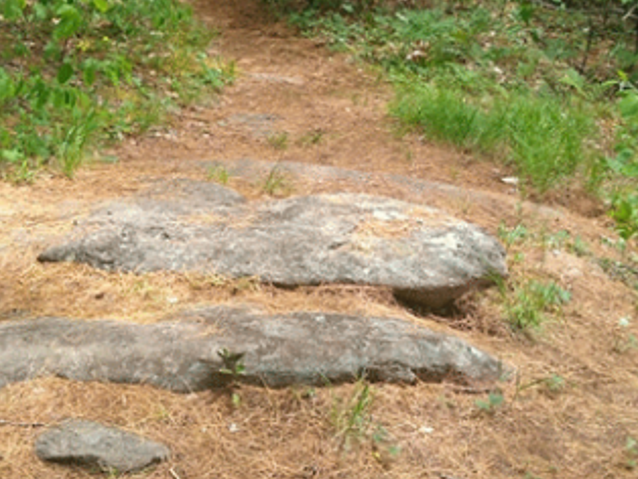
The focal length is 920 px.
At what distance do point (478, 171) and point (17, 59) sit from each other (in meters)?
3.43

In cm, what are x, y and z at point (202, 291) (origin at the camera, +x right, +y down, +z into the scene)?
(-51, 22, 403)

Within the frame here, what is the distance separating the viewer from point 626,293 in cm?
475

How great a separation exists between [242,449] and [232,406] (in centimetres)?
21

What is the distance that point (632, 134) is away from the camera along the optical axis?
6.98m

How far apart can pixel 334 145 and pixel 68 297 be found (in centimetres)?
290

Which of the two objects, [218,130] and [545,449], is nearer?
[545,449]

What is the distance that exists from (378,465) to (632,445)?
103cm

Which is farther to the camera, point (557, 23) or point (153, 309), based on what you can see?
point (557, 23)

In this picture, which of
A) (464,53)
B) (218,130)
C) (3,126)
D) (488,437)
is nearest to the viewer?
(488,437)

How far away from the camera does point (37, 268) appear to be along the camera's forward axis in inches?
164

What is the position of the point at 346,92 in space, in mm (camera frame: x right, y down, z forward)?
(229, -1237, 7578)

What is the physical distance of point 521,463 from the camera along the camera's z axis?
11.2 feet

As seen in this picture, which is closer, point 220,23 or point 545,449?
point 545,449

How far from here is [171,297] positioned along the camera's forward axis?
3.97m

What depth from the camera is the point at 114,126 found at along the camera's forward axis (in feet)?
20.4

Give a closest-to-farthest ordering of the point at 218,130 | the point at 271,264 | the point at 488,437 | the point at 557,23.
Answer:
the point at 488,437
the point at 271,264
the point at 218,130
the point at 557,23

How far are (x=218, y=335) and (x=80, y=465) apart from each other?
2.55ft

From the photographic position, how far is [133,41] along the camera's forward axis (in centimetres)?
759

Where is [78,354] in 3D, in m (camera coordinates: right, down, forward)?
(-0.91, 0.42, 3.54)

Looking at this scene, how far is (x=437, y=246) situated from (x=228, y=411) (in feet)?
4.80

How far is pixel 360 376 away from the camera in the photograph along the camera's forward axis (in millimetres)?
3600

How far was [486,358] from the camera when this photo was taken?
387cm
